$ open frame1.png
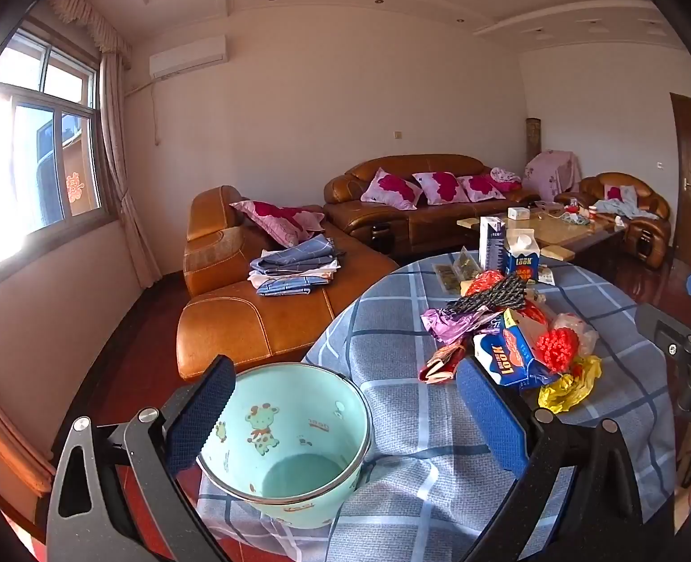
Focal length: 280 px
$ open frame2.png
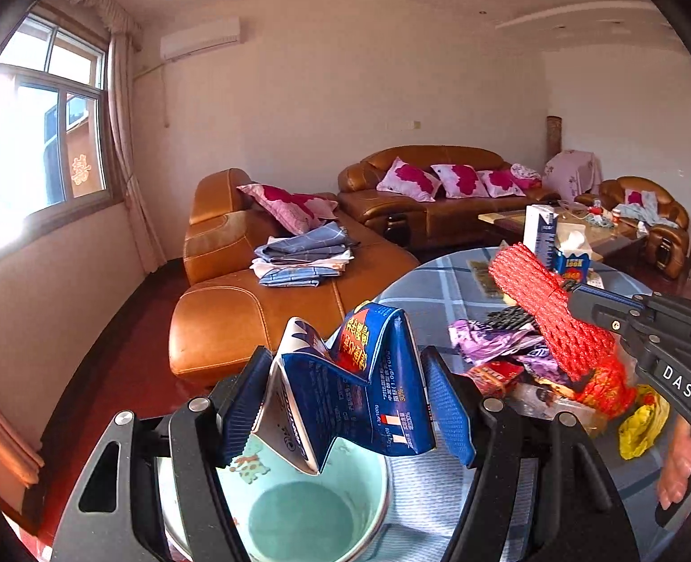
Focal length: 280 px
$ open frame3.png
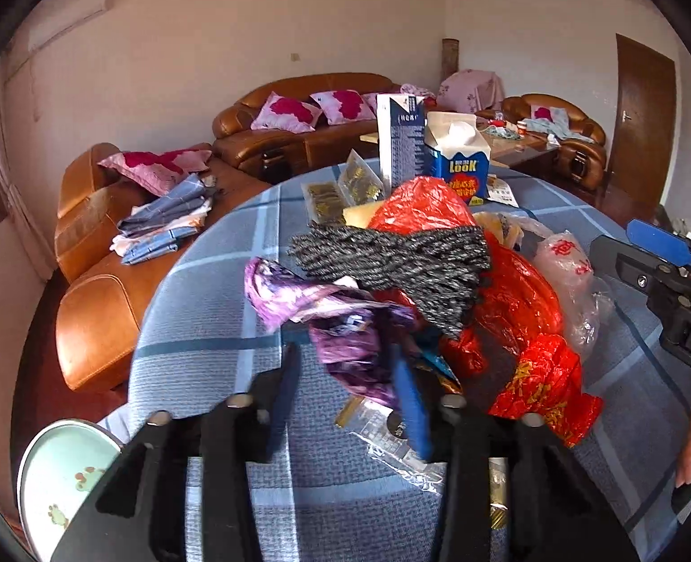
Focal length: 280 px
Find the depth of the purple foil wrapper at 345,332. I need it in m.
0.12m
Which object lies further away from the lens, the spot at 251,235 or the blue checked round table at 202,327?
the spot at 251,235
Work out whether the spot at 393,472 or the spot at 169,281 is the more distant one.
the spot at 169,281
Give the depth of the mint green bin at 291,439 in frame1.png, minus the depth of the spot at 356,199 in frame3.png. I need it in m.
0.14m
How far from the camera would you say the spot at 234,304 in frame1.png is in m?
1.03m
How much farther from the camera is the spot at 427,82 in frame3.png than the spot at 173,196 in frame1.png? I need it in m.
0.81m
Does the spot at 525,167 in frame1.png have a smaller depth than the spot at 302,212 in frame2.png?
no
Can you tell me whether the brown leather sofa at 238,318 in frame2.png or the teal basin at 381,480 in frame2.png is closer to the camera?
the teal basin
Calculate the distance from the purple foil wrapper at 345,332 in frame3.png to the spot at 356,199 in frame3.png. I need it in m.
0.20m
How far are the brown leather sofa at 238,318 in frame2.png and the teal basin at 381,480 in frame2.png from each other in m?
0.77m
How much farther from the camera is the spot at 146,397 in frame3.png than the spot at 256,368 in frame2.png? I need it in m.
0.05m
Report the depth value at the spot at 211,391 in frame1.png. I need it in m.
0.09m
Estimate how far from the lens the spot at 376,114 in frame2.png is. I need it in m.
2.43m
